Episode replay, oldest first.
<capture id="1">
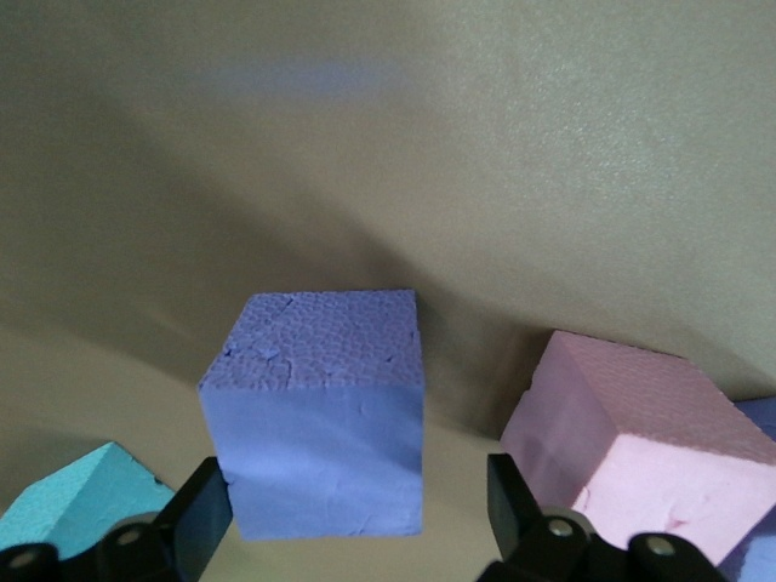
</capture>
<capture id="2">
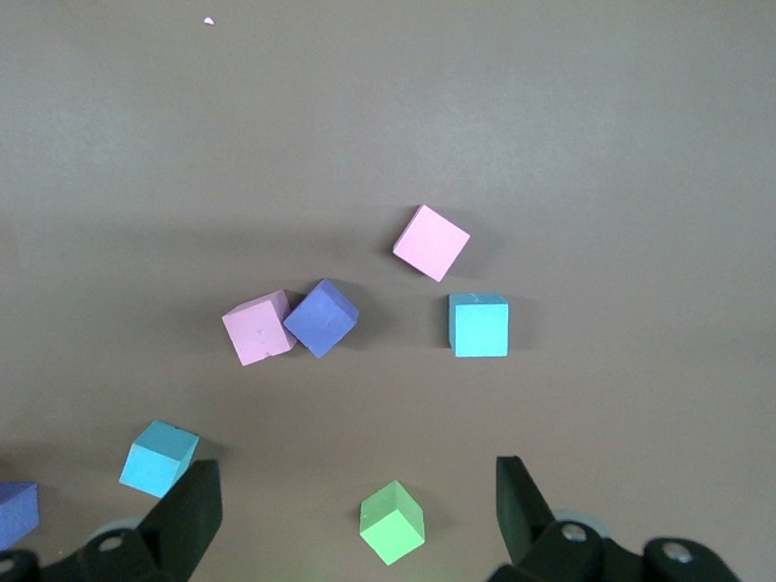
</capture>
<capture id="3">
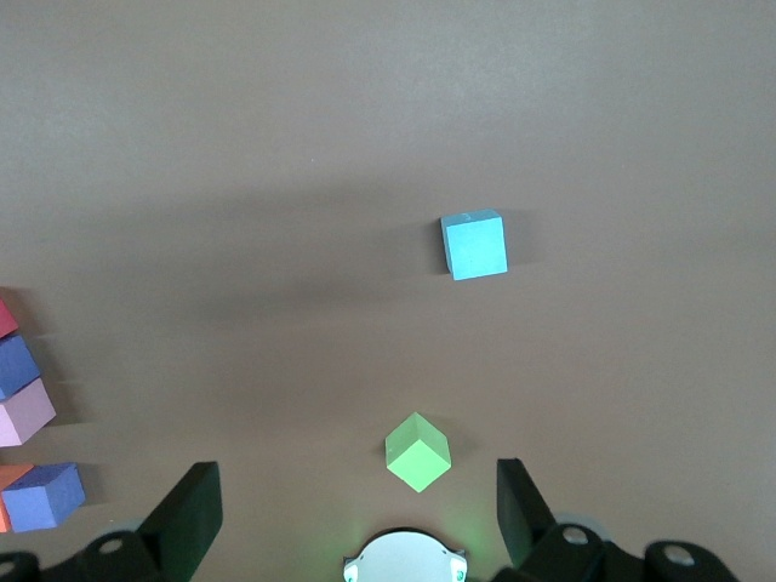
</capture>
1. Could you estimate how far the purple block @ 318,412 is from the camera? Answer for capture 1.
Relative to the camera, the purple block @ 318,412 sits at a depth of 12.6 centimetres.
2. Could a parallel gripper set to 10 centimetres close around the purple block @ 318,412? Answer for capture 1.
Yes.
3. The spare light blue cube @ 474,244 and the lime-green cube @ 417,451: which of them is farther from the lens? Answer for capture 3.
In terms of distance to the camera, between the spare light blue cube @ 474,244 and the lime-green cube @ 417,451 the larger belongs to the lime-green cube.
